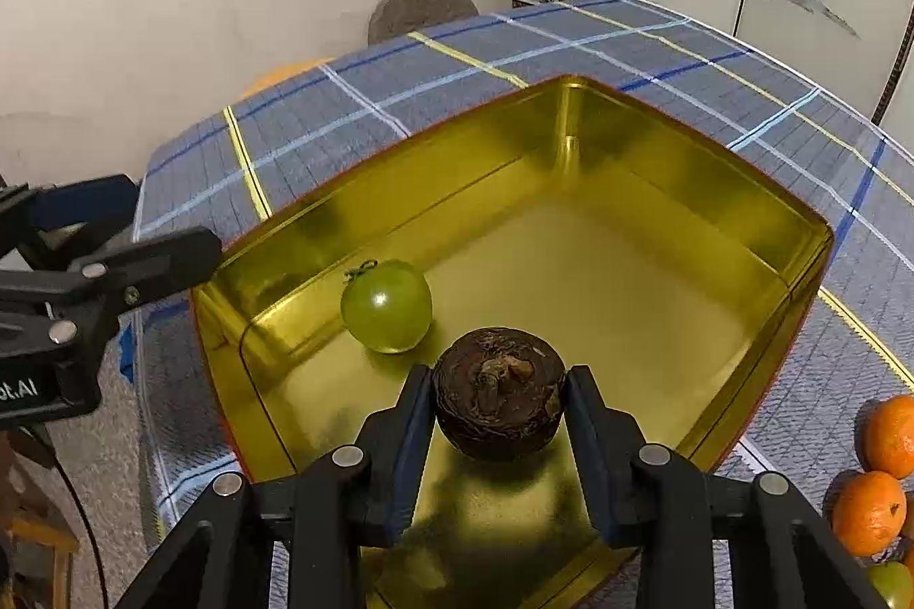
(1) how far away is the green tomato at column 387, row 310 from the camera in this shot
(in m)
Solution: 0.149 metres
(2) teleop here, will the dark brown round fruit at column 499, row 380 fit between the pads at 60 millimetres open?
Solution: yes
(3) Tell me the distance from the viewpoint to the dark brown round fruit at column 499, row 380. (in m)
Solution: 0.106 metres
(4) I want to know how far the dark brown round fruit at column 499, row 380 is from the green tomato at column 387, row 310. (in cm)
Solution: 6.2 centimetres
